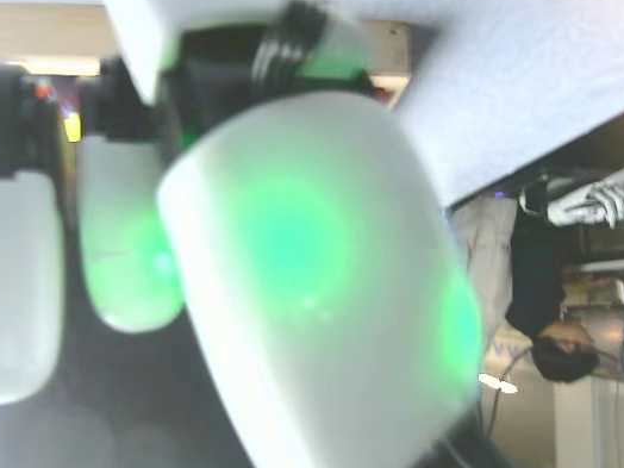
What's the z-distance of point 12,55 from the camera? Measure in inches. 5.9 inches
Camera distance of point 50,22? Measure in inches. 6.2 inches
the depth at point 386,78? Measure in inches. 7.5 inches
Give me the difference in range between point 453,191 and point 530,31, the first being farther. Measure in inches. 11.6 inches
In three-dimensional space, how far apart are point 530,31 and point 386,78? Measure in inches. 3.7 inches
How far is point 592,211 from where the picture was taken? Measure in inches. 44.5 inches
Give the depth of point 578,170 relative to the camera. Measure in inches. 43.7 inches
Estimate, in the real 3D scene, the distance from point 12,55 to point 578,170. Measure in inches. 51.7 inches
